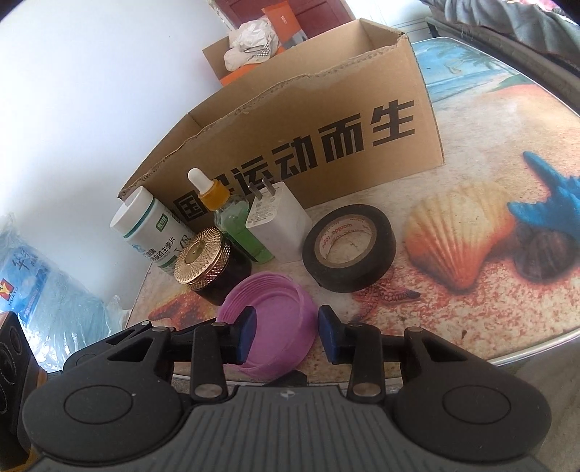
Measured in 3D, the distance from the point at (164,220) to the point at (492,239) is 260 millimetres.
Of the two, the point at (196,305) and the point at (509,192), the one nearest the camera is the point at (509,192).
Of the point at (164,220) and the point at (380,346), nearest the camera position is the point at (380,346).
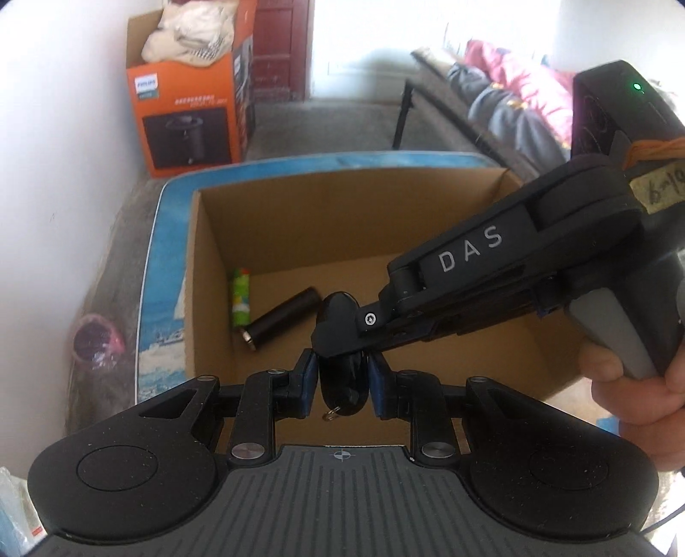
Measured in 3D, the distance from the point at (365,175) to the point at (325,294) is 117 millimetres.
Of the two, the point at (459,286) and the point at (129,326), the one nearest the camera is the point at (459,286).
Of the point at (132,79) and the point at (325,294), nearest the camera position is the point at (325,294).
